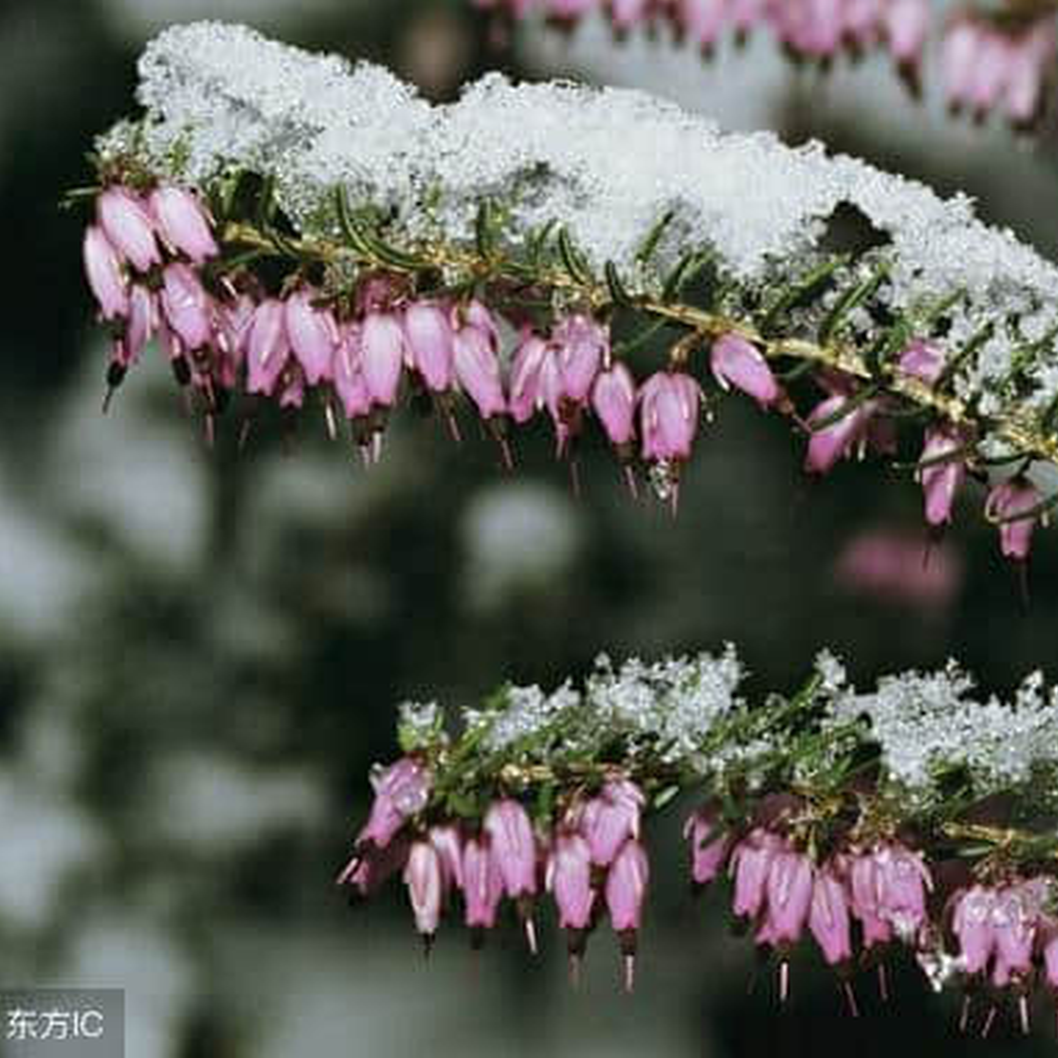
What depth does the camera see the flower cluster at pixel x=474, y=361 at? 8 in
